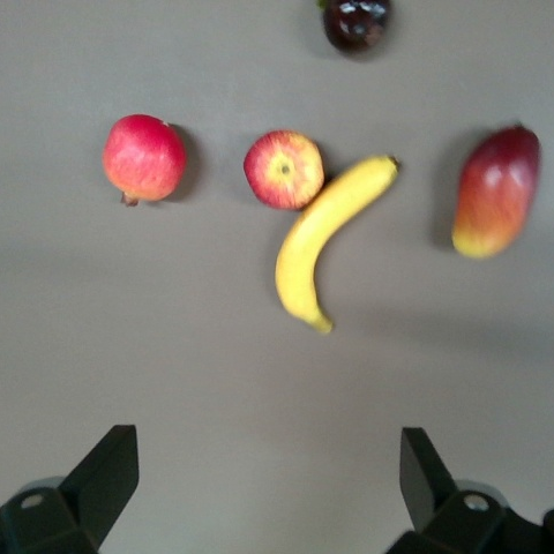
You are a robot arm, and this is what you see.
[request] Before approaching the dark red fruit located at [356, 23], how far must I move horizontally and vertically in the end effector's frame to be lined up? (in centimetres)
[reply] Move the gripper 6.0 centimetres to the right and 26.2 centimetres up.
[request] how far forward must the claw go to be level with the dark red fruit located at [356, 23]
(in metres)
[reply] It's 0.237 metres.
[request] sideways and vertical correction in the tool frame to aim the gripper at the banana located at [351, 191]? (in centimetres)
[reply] The alignment correction needed for the banana located at [351, 191] in the gripper frame is 6.1 centimetres to the right and 12.4 centimetres up.
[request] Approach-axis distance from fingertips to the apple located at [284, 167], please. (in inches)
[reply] 9.6 inches or so.
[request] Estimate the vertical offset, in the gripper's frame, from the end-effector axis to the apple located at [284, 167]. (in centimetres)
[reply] The up/down offset of the apple located at [284, 167] from the tool axis, in the gripper's own frame, is 14.2 centimetres up.
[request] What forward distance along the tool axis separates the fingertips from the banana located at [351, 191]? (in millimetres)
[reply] 267 millimetres in the pointing direction.
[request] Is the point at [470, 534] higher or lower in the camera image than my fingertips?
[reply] In the camera image, the point at [470, 534] appears lower than the fingertips.
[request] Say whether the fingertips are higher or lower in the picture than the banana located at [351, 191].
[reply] In the picture, the fingertips appear lower than the banana located at [351, 191].
